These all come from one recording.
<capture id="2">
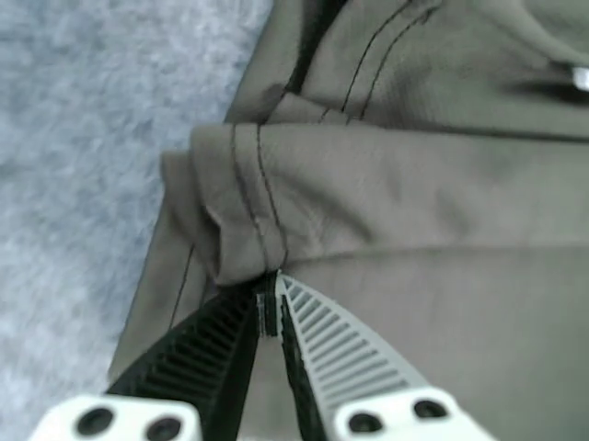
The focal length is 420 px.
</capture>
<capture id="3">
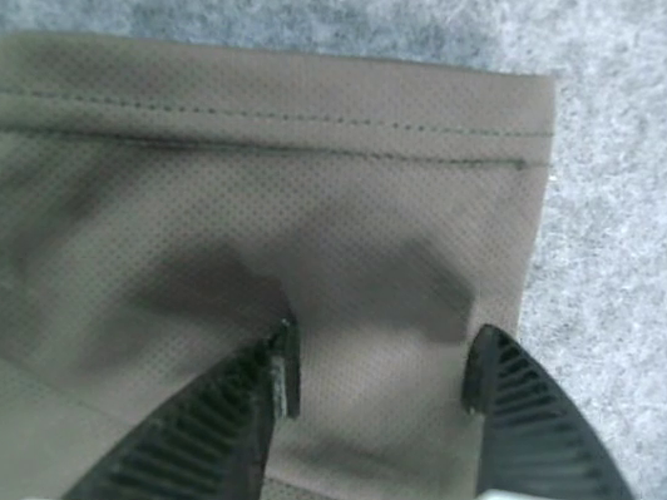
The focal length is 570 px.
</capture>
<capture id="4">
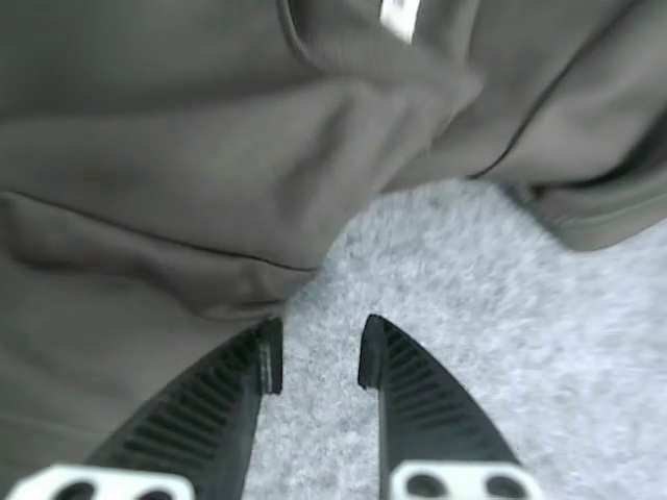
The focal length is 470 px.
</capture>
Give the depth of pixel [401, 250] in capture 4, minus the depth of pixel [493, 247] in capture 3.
1.1 inches
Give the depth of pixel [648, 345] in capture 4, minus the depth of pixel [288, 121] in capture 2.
1.3 inches
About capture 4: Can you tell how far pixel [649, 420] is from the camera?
5.9 inches
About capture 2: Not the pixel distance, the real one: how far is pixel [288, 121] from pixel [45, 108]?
2.6 inches
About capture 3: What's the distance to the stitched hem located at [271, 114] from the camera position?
4.4 inches
